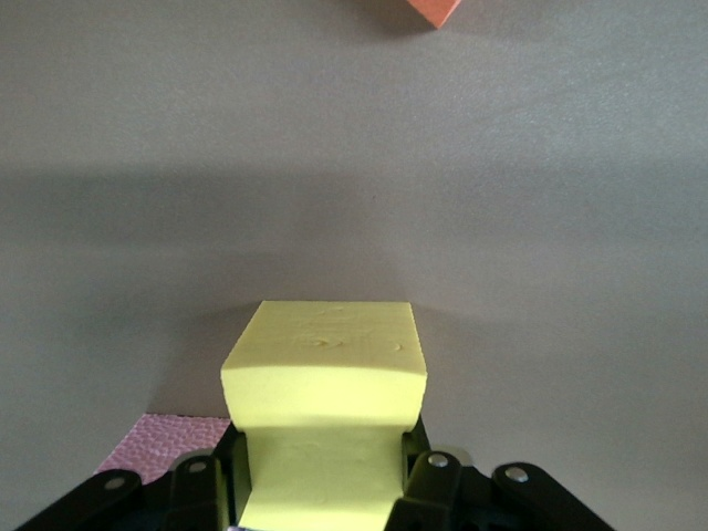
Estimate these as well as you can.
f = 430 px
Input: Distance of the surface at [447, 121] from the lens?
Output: approximately 16.1 cm
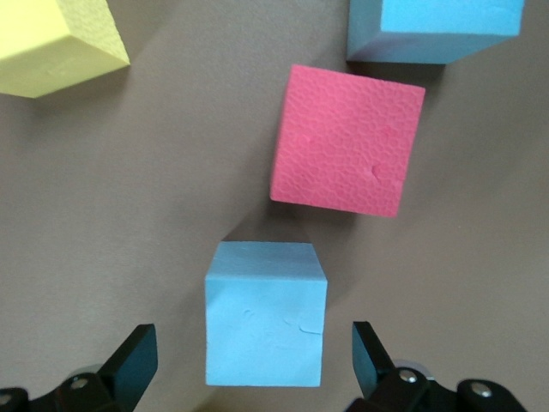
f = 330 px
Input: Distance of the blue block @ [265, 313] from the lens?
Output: approximately 16.3 cm
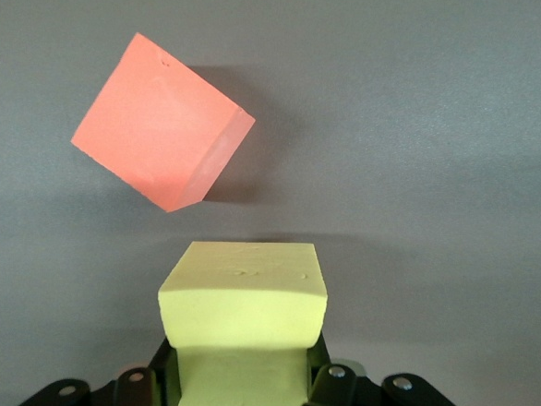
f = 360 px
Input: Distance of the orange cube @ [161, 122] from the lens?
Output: approximately 16.7 cm
